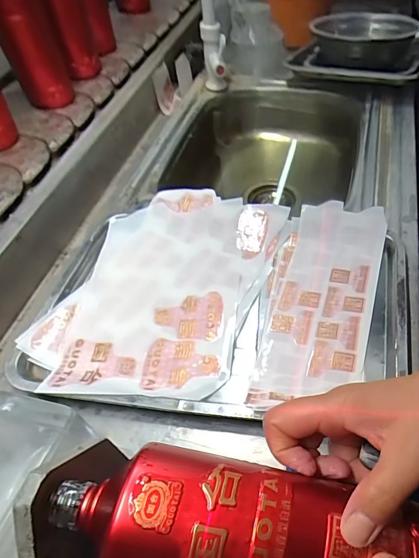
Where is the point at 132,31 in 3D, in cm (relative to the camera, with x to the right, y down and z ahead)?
(-13.4, -47.2, 105.6)

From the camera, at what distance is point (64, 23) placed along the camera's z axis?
2.822 ft

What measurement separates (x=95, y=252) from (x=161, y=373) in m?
0.20

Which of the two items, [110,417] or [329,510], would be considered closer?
[329,510]

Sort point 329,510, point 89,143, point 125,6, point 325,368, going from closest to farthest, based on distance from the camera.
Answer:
point 329,510 < point 325,368 < point 89,143 < point 125,6

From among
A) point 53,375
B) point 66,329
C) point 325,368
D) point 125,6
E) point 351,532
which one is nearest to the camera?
point 351,532

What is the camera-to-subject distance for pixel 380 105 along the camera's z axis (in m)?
0.77

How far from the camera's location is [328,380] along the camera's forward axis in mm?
357

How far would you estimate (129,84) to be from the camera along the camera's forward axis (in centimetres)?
87.6

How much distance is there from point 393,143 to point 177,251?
41.5 centimetres

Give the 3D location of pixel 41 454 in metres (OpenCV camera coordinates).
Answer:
(-0.130, 0.140, 0.313)

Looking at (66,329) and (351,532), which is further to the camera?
(66,329)

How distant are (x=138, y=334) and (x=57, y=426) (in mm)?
137

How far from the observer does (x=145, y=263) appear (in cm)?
52.9

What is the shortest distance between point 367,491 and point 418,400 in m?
0.06

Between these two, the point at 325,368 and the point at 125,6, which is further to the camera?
the point at 125,6

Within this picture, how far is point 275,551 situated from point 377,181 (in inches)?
22.47

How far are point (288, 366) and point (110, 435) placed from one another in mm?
180

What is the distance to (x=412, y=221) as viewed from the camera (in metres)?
0.53

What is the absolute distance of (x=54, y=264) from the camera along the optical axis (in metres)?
0.62

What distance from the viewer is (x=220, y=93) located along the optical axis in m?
0.90

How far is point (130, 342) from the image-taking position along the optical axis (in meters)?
0.44

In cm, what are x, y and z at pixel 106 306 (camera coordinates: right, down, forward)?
(-11.0, 4.1, 48.2)
